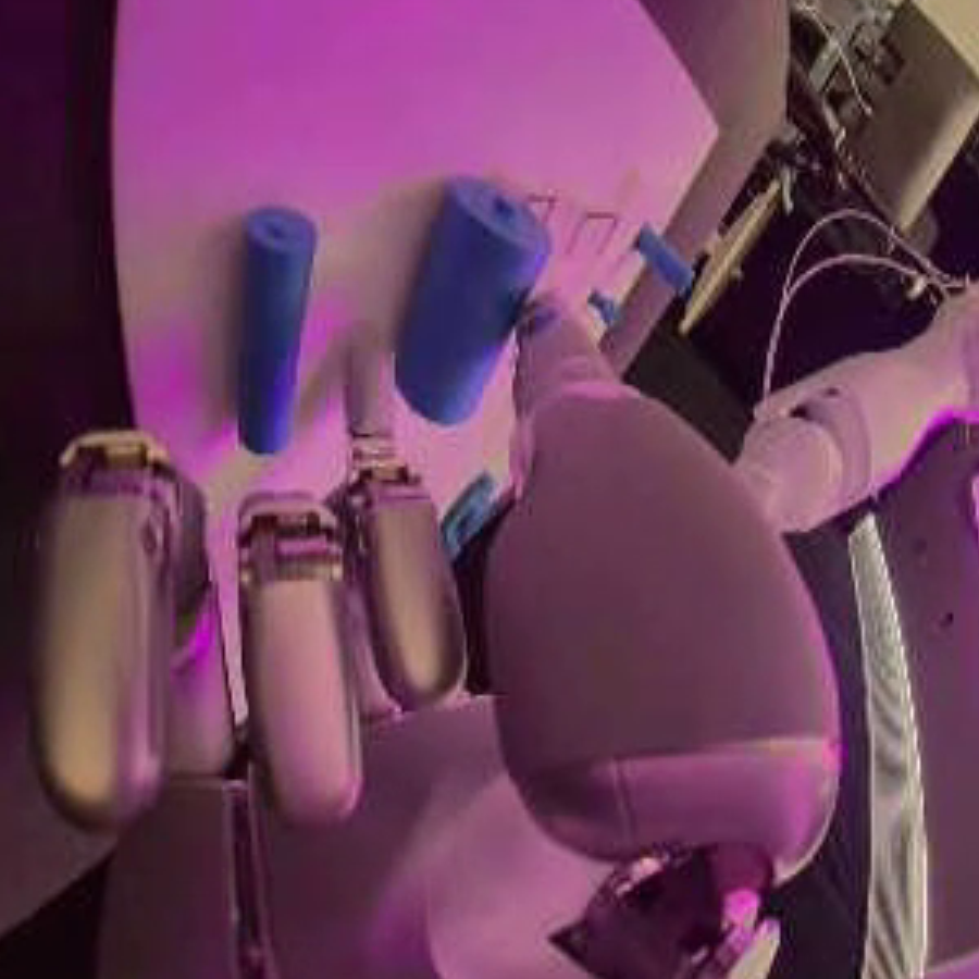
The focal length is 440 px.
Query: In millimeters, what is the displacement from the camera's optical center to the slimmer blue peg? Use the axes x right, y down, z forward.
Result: (-39, -20, 82)
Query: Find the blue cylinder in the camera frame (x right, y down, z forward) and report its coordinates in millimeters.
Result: (0, -35, 122)
